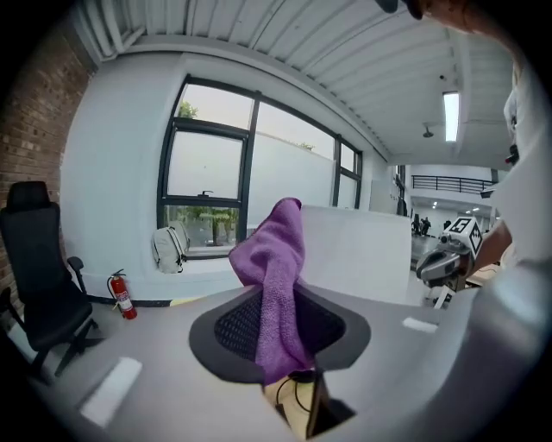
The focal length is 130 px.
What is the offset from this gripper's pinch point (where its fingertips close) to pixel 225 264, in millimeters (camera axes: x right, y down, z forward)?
(-561, 438, 1231)

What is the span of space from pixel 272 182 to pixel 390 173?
3942mm

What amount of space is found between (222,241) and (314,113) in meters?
2.349

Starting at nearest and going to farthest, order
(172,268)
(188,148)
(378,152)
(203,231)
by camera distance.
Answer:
(172,268), (188,148), (203,231), (378,152)

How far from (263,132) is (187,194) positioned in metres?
1.209

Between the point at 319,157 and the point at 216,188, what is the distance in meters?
1.729

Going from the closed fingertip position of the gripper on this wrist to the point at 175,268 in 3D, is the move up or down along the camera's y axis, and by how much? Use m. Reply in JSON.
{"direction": "down", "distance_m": 0.400}

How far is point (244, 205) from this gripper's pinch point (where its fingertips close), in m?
1.454

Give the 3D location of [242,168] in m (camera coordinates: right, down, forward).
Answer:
(-0.384, -0.600, 1.436)

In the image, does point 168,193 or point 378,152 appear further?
point 378,152

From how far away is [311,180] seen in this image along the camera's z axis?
2.035 metres

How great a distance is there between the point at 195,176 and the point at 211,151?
332 mm

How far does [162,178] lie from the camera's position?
1022 millimetres

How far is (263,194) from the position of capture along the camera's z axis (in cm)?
166.1

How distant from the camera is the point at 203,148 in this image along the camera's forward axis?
1212 mm

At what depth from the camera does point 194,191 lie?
4.103 feet

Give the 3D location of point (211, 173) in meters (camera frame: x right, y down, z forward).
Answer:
(-0.705, -0.510, 1.307)

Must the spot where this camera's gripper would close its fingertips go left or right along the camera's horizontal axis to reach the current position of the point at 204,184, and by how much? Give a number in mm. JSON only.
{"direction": "left", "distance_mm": 780}

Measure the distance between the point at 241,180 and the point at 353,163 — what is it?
268.9 centimetres

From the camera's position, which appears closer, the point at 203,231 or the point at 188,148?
the point at 188,148

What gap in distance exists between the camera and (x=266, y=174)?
163.5cm

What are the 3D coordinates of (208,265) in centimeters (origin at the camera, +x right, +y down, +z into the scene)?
(-72.2, 48.7, 126.4)

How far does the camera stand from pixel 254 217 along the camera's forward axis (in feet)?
5.413

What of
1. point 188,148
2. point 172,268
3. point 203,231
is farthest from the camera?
point 203,231

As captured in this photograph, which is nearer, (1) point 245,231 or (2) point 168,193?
(2) point 168,193

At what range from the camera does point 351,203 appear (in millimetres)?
2712

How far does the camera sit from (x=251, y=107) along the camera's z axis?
4.480 feet
